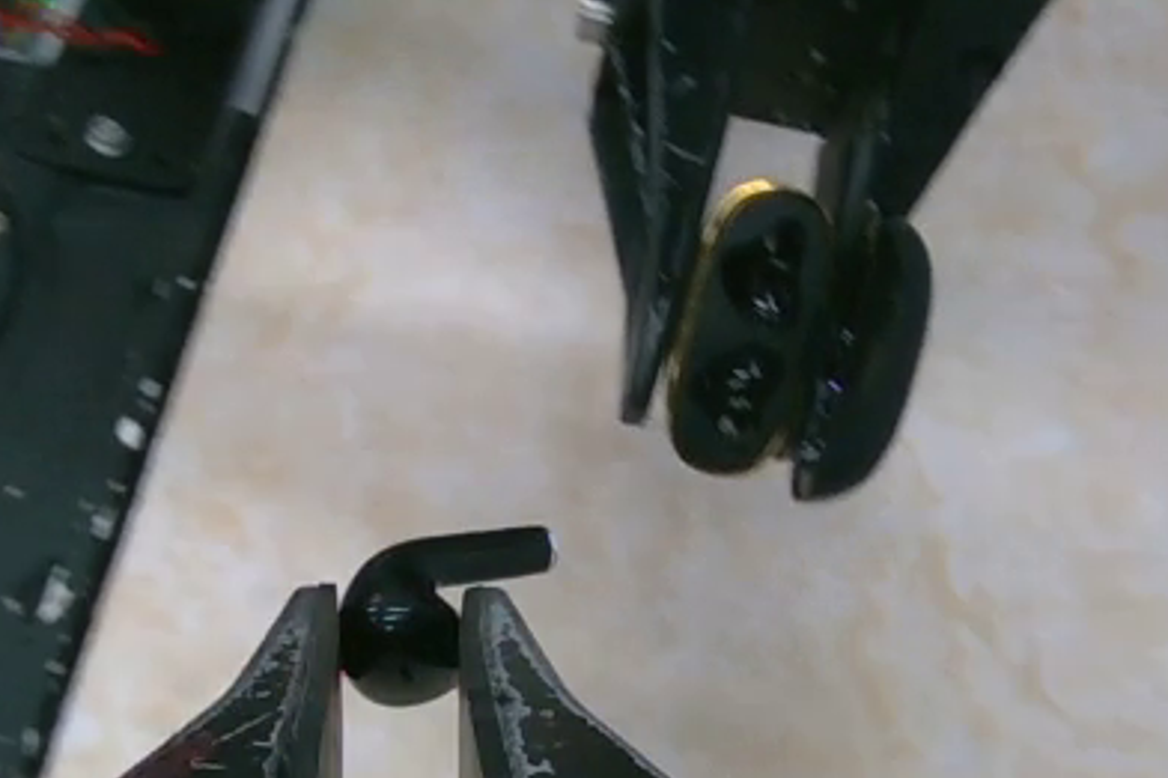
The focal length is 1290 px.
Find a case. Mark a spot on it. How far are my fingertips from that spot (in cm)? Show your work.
Where the fingertips would meet: at (410, 625), depth ≈ 14.9 cm
Case: at (767, 335), depth ≈ 23.0 cm
Forward = object depth − fingertip depth = 23.0 − 14.9 = 8.1 cm
Right of the fingertips ≈ 6.2 cm
Down from the fingertips ≈ -4.0 cm
Distance = √(forward² + right² + down²) = √(8.1² + 6.2² + (-4.0)²) = 11.0 cm
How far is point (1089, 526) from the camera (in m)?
0.455
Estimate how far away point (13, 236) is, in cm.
46.8
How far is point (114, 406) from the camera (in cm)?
44.4
